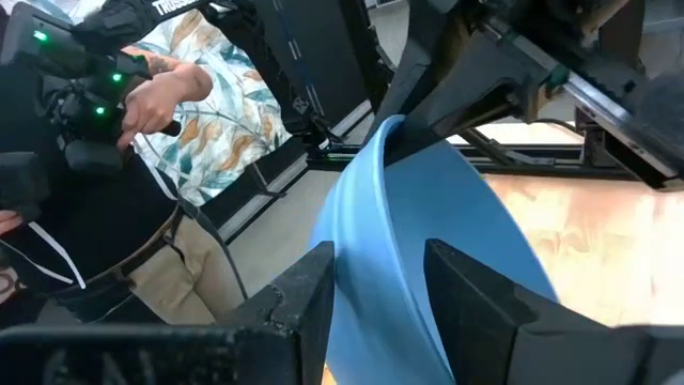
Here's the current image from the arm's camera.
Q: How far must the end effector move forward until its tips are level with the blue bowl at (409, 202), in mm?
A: 73 mm.
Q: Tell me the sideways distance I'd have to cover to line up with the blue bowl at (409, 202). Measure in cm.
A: Right 2.4 cm.
